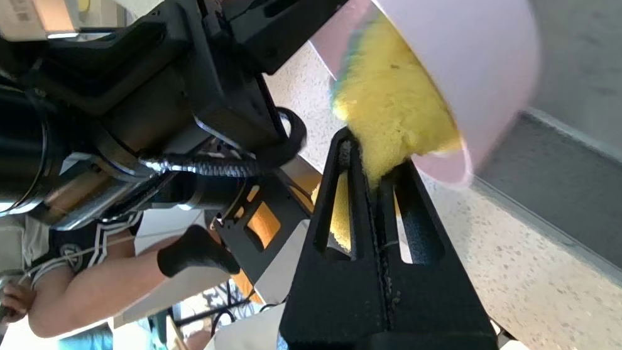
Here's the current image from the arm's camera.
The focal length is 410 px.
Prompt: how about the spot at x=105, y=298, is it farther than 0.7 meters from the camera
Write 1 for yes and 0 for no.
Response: 1

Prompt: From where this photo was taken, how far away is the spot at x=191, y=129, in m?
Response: It's 0.202 meters away.

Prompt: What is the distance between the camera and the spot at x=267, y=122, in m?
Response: It's about 0.187 meters away.

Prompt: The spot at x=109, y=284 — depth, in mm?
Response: 1045 millimeters, roughly.

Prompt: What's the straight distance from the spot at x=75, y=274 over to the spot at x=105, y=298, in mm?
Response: roughly 145 millimeters

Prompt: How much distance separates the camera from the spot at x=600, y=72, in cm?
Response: I'd say 42.7 centimeters.

